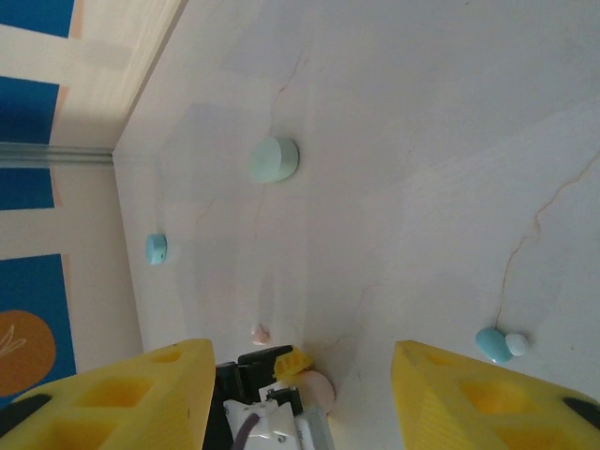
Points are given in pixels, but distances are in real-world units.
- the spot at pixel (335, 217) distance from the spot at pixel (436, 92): 129 mm.
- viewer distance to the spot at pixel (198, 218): 540 mm.
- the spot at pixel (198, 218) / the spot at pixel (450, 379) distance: 504 mm.
